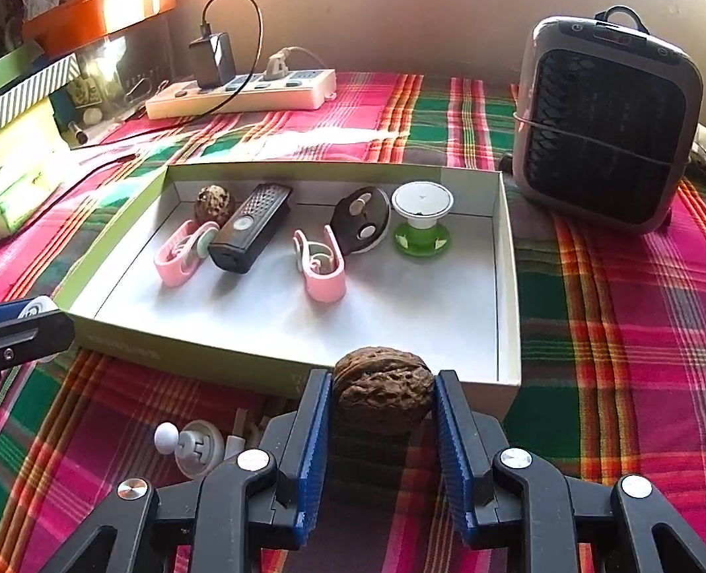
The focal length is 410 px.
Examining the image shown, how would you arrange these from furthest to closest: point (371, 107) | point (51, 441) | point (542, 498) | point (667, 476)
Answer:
point (371, 107)
point (51, 441)
point (667, 476)
point (542, 498)

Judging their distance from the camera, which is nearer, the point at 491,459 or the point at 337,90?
the point at 491,459

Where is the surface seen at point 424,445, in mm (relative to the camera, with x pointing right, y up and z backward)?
(29, -66, -158)

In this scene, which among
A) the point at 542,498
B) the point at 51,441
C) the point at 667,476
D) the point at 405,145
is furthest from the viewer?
the point at 405,145

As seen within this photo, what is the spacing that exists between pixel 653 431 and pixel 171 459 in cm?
22.3

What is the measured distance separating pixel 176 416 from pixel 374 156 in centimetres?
24.7

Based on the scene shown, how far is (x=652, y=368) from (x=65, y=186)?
54.1 centimetres

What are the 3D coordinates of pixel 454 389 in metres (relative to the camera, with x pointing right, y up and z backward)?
(0.027, -0.028, -0.105)

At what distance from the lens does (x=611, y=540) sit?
55 millimetres

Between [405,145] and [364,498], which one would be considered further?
[405,145]

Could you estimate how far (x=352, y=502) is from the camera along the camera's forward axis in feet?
0.48

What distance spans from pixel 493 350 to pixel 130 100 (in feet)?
2.14

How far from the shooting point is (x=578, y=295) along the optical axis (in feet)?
0.67

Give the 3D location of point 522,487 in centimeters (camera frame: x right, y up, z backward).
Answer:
(3.2, -3.9, -6.7)

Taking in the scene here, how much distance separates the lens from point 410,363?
0.12m

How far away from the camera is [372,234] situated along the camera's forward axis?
0.736 ft

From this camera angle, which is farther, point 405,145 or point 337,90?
point 337,90

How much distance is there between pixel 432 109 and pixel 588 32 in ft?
0.77

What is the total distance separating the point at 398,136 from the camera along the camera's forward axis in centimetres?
35.2

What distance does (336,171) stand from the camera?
0.836 feet

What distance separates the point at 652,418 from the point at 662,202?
13.5 centimetres

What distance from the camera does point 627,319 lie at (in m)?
0.19

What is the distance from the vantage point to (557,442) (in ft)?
0.49
